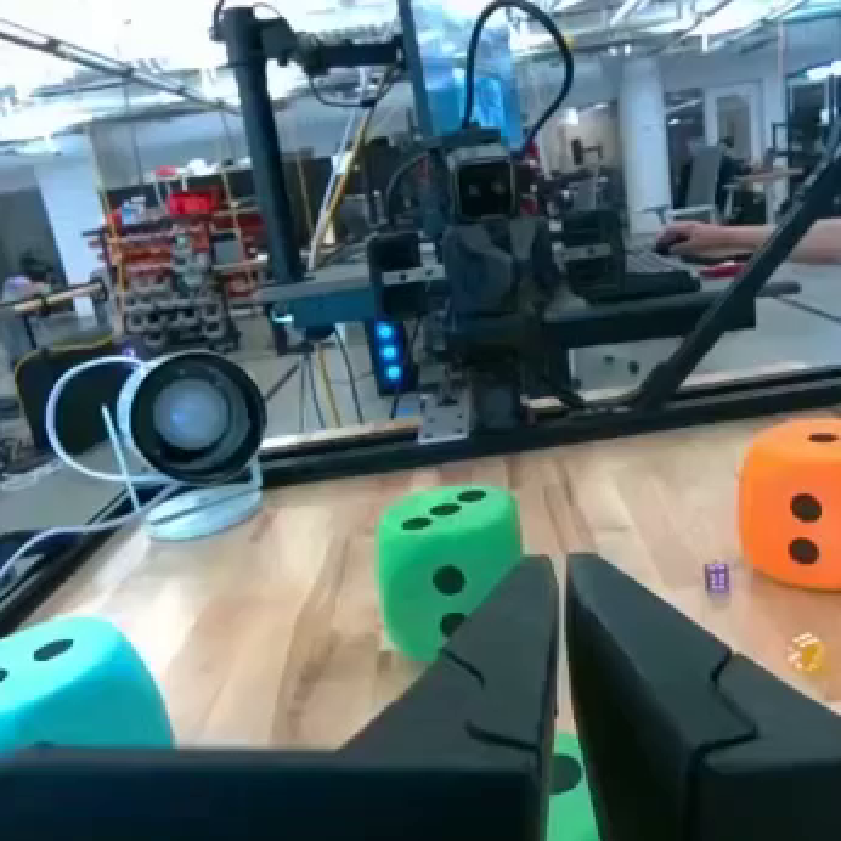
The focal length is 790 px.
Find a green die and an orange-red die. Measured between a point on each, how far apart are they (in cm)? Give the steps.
Green die: pixel (450, 548), depth ≈ 41.2 cm
Orange-red die: pixel (825, 463), depth ≈ 43.0 cm
Gap across the image ≈ 20.9 cm
Depth gap = 43.0 - 41.2 = 1.8 cm
Distance = √(gap across the image² + depth gap²) = √(20.9² + 1.8²) = 21.0 cm
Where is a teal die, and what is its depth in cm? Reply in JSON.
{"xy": [52, 689], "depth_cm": 32.0}
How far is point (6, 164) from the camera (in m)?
4.729
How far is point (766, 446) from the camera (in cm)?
45.8
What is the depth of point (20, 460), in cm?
410.8
